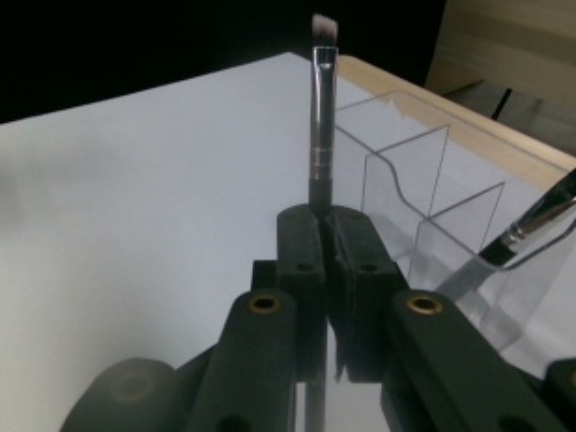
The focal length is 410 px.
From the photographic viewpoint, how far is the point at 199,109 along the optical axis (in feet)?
1.552

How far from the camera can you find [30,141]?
17.19 inches

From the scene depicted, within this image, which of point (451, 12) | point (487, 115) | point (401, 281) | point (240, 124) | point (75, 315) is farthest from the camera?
point (487, 115)

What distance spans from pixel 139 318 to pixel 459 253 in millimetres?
190

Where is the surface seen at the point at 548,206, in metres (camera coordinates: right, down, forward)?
(0.112, -0.004, 0.174)

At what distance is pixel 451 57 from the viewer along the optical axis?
5.150 feet

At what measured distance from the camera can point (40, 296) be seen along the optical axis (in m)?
0.270

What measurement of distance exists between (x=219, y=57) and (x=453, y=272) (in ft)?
2.801

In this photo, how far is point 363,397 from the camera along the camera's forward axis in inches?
8.20

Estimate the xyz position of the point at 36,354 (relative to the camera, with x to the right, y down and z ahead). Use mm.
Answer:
(-149, 82, 237)

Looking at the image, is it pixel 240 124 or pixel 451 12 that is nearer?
pixel 240 124

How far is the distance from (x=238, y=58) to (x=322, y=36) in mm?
894

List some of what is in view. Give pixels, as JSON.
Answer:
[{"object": "held brush", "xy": [318, 131]}]

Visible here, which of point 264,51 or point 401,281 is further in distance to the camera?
point 264,51

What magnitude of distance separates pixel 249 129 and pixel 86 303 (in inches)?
9.48

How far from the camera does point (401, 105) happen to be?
24.8cm

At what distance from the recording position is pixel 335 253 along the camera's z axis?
3.47 inches

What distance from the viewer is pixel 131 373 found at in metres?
0.057
